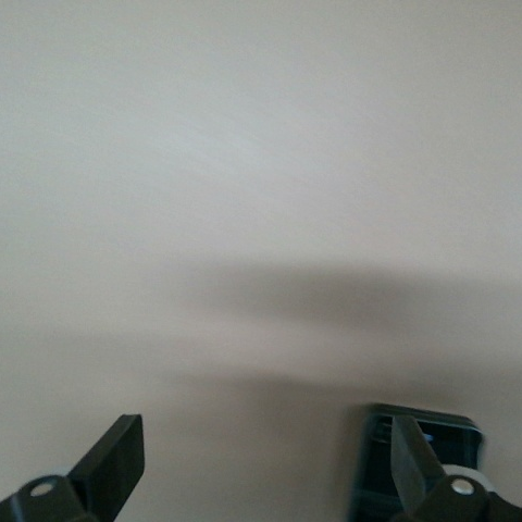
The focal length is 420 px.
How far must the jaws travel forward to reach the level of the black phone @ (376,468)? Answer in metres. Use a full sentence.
Counting only the direction the gripper points, the black phone @ (376,468) is ahead of the jaw tips by 0.066 meters.
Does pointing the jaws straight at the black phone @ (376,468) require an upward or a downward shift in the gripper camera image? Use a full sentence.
To aim directly at the black phone @ (376,468), the end effector must shift, in its own camera frame, down.
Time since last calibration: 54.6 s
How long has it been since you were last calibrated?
54.6 s
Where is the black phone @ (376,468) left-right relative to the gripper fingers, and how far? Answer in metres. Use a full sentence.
Seen from the wrist camera, the black phone @ (376,468) is offset from the fingertips by 0.056 meters right.
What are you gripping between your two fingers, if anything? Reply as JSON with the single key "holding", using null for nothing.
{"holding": null}
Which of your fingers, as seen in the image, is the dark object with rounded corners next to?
The right finger
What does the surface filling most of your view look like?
It is a plain, pale grey or off-white surface with soft shadows across it.
